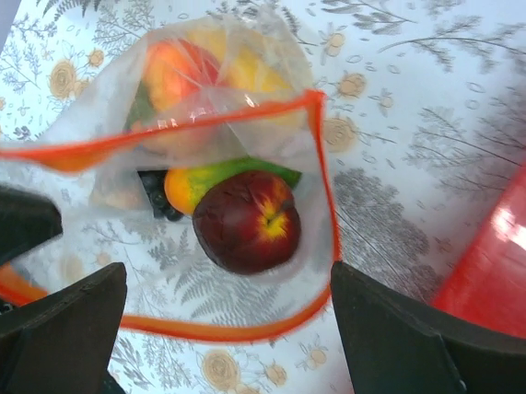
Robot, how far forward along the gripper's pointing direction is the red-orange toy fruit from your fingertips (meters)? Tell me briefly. Roughly 0.055 meters.
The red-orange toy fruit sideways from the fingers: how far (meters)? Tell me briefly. Estimate: 0.010 meters right.
